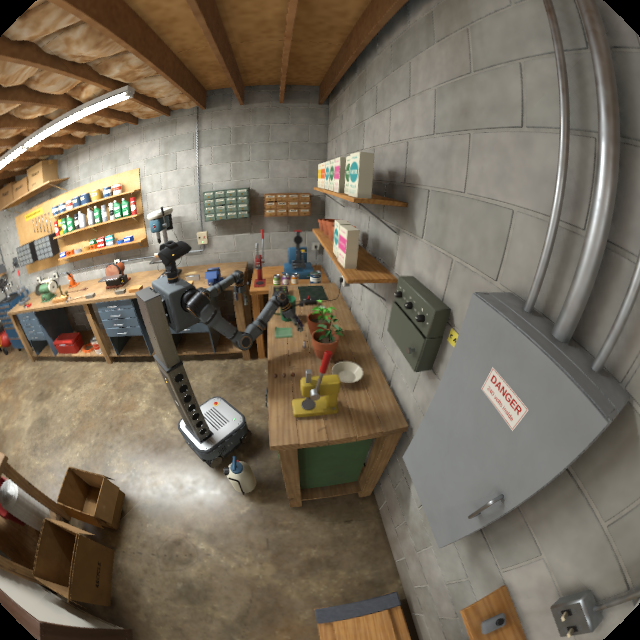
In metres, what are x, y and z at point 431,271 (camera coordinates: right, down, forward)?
(0.401, -0.175, 0.857)

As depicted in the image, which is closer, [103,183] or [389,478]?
[389,478]

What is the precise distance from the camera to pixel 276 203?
7.953 ft

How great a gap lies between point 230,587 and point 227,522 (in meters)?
0.473

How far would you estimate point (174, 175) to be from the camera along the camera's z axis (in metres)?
2.161

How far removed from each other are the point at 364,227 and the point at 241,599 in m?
2.422

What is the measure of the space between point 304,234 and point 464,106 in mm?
2400

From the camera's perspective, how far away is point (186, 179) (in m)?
2.218

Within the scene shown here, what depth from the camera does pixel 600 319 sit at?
26.3 cm

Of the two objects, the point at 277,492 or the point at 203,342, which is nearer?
the point at 277,492

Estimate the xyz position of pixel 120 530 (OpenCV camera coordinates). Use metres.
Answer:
(-1.406, 1.484, 0.975)

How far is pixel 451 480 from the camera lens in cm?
52.1

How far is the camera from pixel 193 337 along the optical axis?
9.284 feet

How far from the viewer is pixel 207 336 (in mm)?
2863

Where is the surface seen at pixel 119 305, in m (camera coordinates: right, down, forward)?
(-2.067, -0.149, 2.093)

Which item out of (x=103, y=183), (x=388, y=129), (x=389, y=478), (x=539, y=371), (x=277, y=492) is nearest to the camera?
(x=539, y=371)

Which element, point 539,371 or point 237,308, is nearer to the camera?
point 539,371

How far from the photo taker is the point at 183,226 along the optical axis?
8.137 ft

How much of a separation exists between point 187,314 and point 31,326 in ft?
10.965

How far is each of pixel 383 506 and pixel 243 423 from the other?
3.756 feet

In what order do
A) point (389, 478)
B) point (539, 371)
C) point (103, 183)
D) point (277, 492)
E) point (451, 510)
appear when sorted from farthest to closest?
point (103, 183)
point (277, 492)
point (389, 478)
point (451, 510)
point (539, 371)

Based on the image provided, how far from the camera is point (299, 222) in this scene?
2.710m

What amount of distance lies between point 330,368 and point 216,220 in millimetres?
2015
